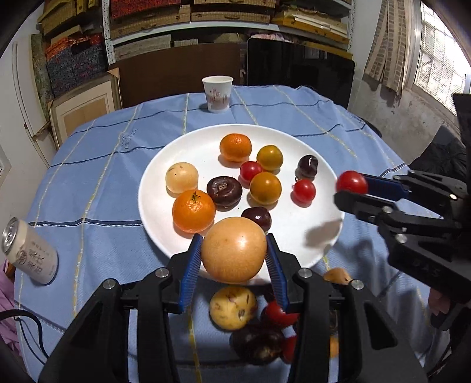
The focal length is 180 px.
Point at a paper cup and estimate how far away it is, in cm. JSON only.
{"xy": [218, 87], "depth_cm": 35.3}
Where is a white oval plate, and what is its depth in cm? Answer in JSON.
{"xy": [306, 233], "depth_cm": 19.4}
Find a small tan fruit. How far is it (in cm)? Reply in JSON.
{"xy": [232, 306], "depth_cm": 12.1}
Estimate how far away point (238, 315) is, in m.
0.118
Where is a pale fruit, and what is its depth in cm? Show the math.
Pixel: (234, 245)
Edges: (201, 248), (266, 251)
Size in pixels = √((266 - 201)² + (251 - 248)²) = 65 px
True size ≈ 3.9 cm
Distance = focal length · true size / size in pixels = 180 · 3.9 / 65 = 10.8 cm
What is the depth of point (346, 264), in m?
0.175
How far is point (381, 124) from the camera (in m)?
1.070
